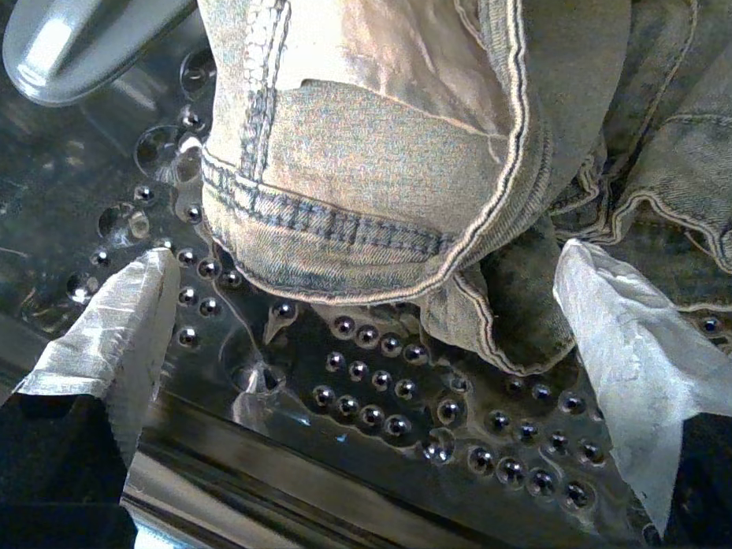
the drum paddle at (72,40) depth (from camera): 20.1 cm
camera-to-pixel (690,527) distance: 7.4 cm
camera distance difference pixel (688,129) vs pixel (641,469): 9.5 cm
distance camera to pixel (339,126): 12.3 cm
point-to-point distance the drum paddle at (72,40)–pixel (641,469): 24.1 cm
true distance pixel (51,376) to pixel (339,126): 8.2 cm
